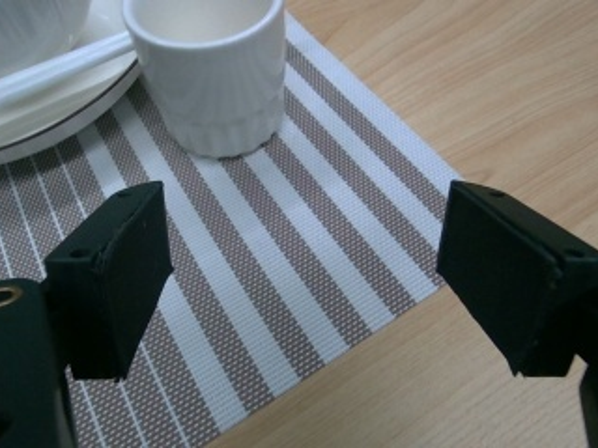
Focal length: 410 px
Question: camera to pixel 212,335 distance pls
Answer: 16.0 cm

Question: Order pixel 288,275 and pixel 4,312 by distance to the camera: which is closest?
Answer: Pixel 4,312

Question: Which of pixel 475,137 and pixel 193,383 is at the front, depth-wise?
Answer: Pixel 193,383

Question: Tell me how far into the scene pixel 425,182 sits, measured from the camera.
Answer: 19.7 cm

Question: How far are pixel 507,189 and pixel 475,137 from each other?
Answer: 3.3 cm

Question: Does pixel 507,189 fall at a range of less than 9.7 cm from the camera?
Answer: No

